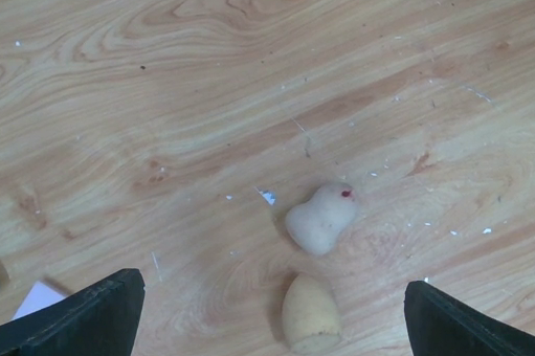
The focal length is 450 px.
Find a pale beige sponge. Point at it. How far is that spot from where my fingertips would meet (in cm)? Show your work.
Where the fingertips would meet: pixel (272, 286), depth ≈ 14.9 cm
Pale beige sponge: pixel (311, 318), depth ≈ 29.1 cm
Ahead = object depth - fingertip depth = 29.1 - 14.9 = 14.2 cm
Right of the fingertips ≈ 2.4 cm
Down from the fingertips ≈ 3.9 cm
Total distance = √(ahead² + right² + down²) = √(14.2² + 2.4² + 3.9²) = 14.9 cm
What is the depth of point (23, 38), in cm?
31.5
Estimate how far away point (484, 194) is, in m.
0.338
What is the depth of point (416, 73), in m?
0.335
